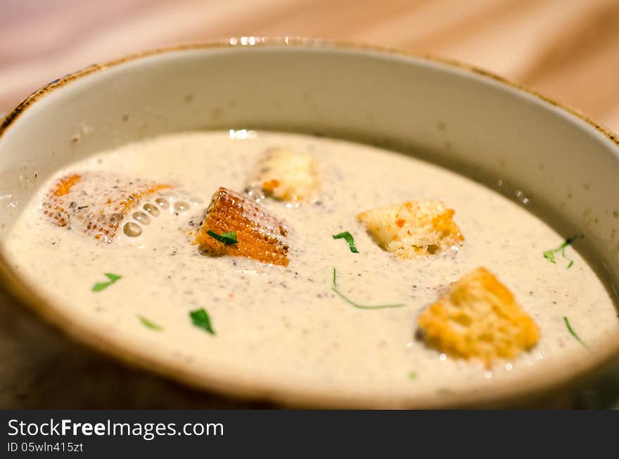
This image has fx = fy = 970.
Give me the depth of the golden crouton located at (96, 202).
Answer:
18.8 cm
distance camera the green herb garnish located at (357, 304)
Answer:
17.3 cm
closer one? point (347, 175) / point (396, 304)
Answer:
point (396, 304)
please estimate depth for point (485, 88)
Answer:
21.9 cm
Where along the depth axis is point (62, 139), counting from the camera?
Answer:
19.8 cm
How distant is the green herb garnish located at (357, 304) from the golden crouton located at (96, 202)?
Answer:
5.5 cm
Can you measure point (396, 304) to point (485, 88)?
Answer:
6.8 cm
